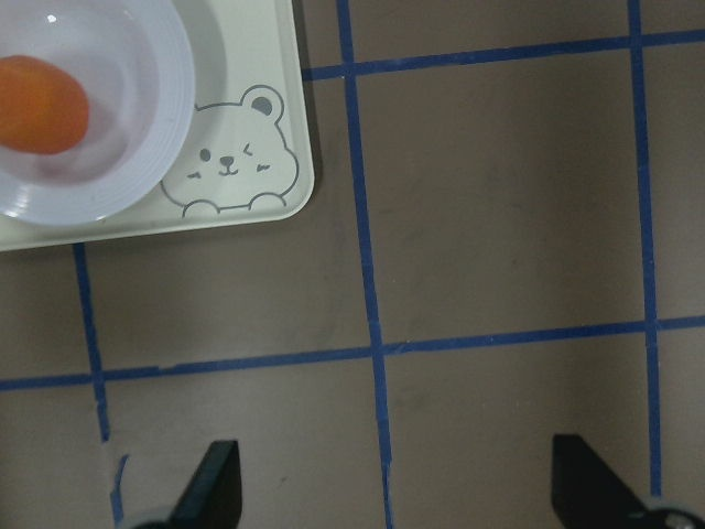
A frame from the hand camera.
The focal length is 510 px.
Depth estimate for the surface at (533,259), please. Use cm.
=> 43.5 cm
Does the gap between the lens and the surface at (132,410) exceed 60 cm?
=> No
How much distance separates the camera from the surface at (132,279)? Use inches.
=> 17.2 in
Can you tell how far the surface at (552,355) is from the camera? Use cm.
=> 44.3 cm
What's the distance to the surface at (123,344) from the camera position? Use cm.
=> 44.1 cm
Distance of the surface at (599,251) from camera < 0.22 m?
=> No
